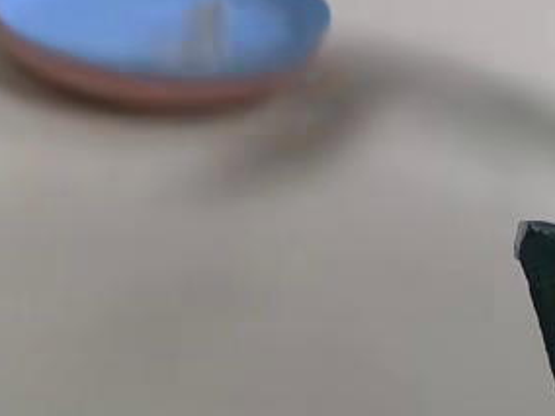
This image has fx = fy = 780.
how far is it the spot at pixel (196,30) to the spot at pixel (288,69)
[A] 17.4 cm [B] 4.4 cm [C] 8.7 cm
C
how far is it the spot at pixel (380,118) to the spot at pixel (65,129)
[A] 17.3 cm [B] 28.0 cm
A
how far is it the spot at pixel (200,155) to the spot at pixel (298,30)
[A] 14.5 cm [B] 7.0 cm
A
What's the depth of the spot at pixel (380,118) in this frame?
[A] 42.6 cm [B] 17.7 cm [C] 27.4 cm [D] 66.1 cm
A
Estimate depth: the spot at pixel (65,129).
[A] 35.0 cm [B] 20.3 cm [C] 60.2 cm [D] 103.7 cm
A
Looking at this photo, would you say the spot at pixel (298,30) is nearer to the camera than the spot at pixel (200,155)?
[A] Yes [B] No
B
